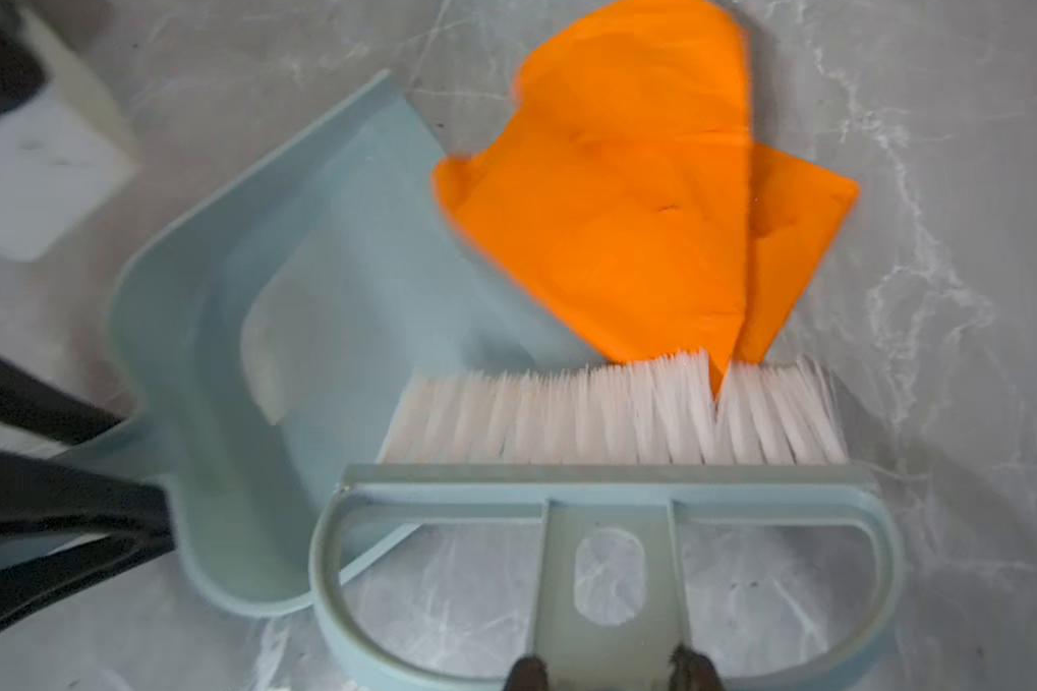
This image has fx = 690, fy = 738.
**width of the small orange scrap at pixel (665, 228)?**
11.0 cm

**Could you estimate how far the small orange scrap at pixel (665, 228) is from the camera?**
18.6 cm

